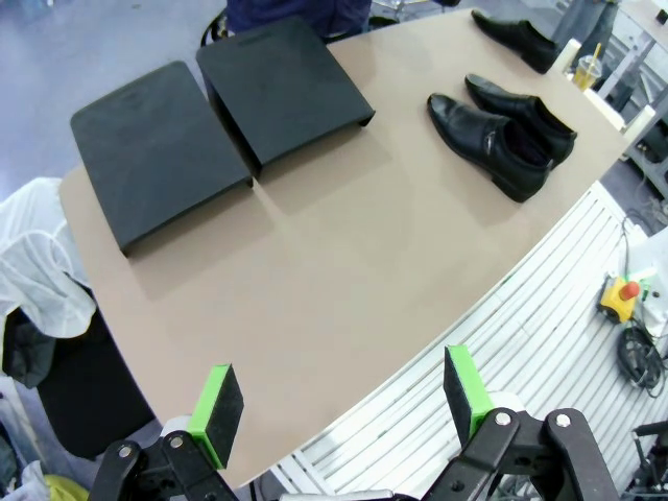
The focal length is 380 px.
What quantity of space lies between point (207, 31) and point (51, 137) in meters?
1.098

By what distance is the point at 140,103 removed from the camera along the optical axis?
0.497m

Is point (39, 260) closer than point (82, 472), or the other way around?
point (39, 260)

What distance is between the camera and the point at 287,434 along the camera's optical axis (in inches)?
17.74

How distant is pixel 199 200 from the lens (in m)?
0.494

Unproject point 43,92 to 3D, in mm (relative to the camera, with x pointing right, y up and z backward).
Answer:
(-1934, 1082, -1779)

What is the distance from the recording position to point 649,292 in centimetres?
69.5

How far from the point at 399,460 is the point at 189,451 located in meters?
0.575

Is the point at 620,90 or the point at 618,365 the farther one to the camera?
the point at 620,90

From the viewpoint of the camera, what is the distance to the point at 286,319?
1.674ft

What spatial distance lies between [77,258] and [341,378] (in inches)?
29.04

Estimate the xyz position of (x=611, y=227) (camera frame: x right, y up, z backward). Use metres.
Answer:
(0.723, 0.078, -0.816)

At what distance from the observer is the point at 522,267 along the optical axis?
2.423 ft

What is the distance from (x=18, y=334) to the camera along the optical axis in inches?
31.13

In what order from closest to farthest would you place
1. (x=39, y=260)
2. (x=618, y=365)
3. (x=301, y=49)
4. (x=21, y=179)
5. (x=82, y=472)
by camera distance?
(x=301, y=49) → (x=618, y=365) → (x=39, y=260) → (x=82, y=472) → (x=21, y=179)

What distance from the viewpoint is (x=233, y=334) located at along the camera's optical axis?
49.3 cm

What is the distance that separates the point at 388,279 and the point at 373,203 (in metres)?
0.128

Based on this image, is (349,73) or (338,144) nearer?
(338,144)

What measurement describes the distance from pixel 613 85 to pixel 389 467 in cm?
256.6

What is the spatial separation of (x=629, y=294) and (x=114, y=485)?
89.3 centimetres

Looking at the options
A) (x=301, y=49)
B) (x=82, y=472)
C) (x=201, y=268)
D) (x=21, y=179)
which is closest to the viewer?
(x=201, y=268)

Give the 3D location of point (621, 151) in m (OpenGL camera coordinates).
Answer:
(0.735, 0.271, -0.756)

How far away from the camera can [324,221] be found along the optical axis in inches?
22.57
